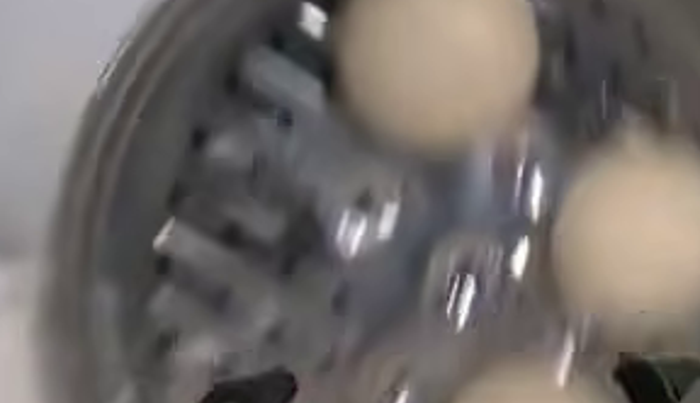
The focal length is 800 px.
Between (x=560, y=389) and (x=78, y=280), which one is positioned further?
(x=560, y=389)

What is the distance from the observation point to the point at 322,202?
31.2 cm

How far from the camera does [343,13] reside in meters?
0.30

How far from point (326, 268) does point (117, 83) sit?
0.11 meters

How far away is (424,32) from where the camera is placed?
0.942ft

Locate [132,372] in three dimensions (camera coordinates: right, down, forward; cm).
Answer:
(-7.7, 6.1, 29.2)

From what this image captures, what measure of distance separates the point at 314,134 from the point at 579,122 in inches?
4.38

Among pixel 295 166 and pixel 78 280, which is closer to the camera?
pixel 78 280

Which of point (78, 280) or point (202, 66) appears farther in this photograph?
point (202, 66)

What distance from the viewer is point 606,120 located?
0.33 metres

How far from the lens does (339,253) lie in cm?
31.5

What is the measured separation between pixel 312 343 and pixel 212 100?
100mm

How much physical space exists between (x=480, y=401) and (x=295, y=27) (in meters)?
0.16

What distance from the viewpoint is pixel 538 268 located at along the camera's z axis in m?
0.33

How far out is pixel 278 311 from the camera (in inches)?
12.27

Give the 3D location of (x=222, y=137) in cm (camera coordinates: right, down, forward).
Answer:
(-4.7, -2.4, 30.3)

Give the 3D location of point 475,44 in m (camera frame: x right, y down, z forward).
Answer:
(0.046, -0.057, 0.290)

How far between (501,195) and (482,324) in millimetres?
53

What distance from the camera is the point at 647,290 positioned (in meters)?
0.31

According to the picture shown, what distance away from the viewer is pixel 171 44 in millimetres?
261
